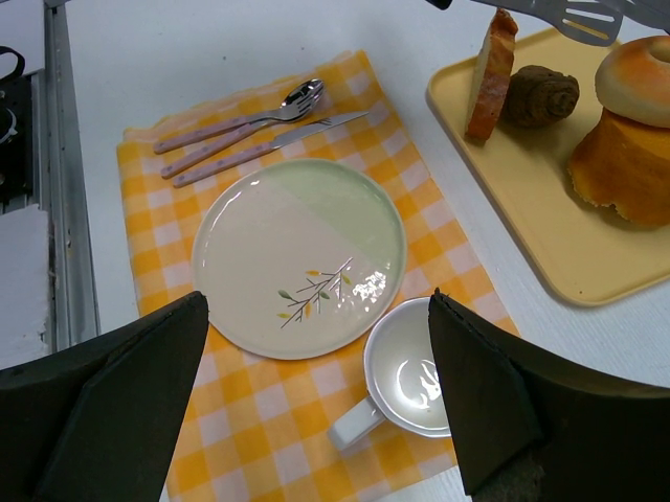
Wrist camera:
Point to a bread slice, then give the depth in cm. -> [492, 73], 37.8 centimeters
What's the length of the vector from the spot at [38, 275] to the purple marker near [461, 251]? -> No purple marker in view, so I can't say.
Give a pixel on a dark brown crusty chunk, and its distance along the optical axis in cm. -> [539, 94], 37.9 centimeters
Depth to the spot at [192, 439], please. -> 34.3 centimeters.
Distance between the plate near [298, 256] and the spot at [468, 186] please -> 18.8 centimeters.
